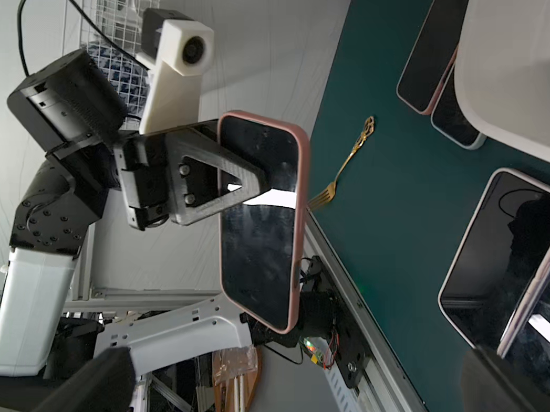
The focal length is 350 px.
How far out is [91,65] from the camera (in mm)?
283

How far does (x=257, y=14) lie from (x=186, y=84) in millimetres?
445

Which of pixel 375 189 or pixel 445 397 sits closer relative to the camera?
pixel 445 397

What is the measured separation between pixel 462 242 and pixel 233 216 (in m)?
0.237

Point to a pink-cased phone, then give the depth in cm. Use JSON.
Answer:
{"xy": [259, 223], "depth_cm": 23.8}

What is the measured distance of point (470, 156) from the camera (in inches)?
13.90

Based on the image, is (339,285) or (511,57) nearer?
(511,57)

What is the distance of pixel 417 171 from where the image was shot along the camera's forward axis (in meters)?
0.420

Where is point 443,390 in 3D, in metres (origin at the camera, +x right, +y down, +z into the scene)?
(0.170, 0.172, 0.368)

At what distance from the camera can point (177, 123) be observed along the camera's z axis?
0.246 m

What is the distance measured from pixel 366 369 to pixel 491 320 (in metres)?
0.205

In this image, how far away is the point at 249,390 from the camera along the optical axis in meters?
0.860

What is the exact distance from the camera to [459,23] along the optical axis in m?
0.368

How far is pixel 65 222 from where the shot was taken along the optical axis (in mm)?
325

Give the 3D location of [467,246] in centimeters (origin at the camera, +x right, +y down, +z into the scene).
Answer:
(19.0, 3.6, 34.5)

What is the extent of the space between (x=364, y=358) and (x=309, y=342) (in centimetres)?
11.6

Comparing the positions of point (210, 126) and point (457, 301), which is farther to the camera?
point (457, 301)

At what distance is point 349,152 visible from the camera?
1.845 ft
